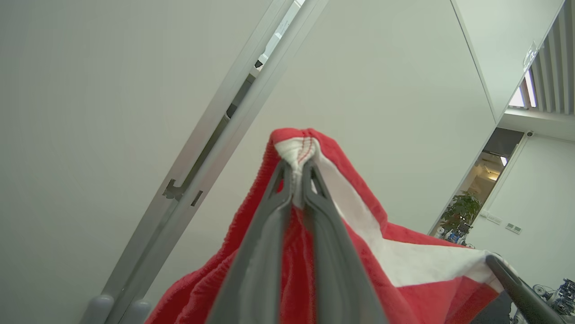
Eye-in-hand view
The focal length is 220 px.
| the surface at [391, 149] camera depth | 0.64 metres |
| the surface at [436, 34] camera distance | 0.59 metres |
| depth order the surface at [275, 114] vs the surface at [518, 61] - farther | the surface at [518, 61] |
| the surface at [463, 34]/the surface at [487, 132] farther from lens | the surface at [487, 132] |
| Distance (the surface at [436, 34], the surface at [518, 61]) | 0.61 metres |
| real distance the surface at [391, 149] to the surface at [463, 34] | 0.42 metres |
